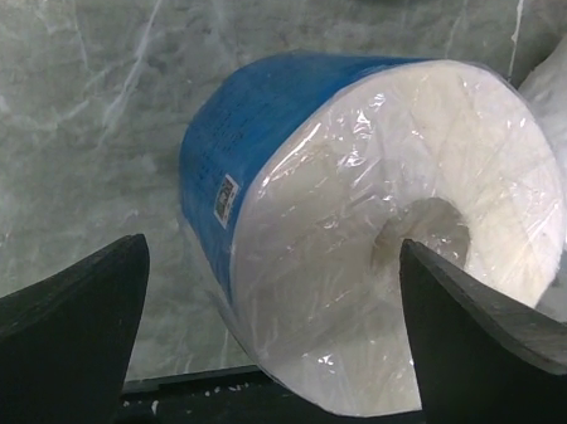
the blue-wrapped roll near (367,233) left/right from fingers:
1.0 in right
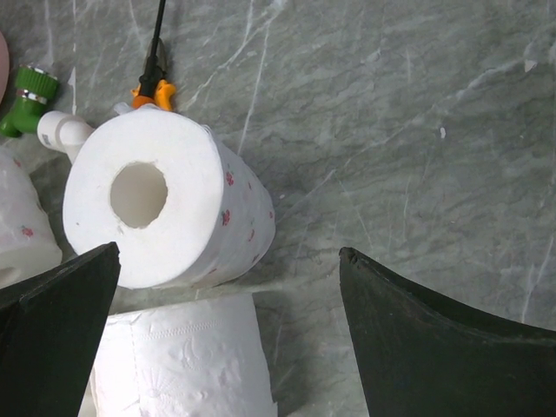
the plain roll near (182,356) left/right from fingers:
1.0 in left
